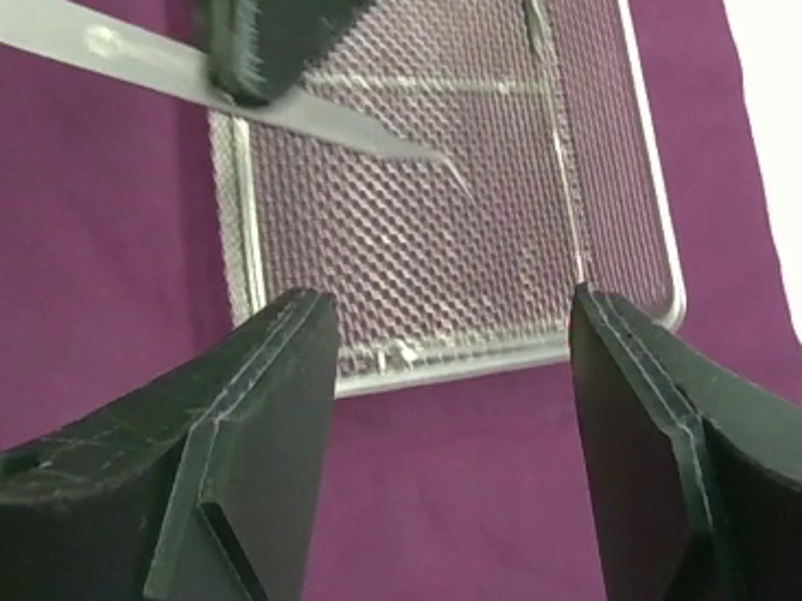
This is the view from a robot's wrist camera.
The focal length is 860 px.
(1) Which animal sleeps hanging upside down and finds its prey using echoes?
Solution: Many bats sleep hanging upside down and find prey by echolocation.
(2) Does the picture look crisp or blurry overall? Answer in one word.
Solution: Blurry
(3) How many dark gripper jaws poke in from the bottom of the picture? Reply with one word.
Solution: Two
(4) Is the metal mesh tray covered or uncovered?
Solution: Uncovered on top
(5) sideways offset the thin steel forceps at (132, 62) vs gripper
(Unit: inches) No need to be exact.
Solution: 2 inches to the left
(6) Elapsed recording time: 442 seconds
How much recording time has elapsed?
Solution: The elapsed recording time is 442 seconds.
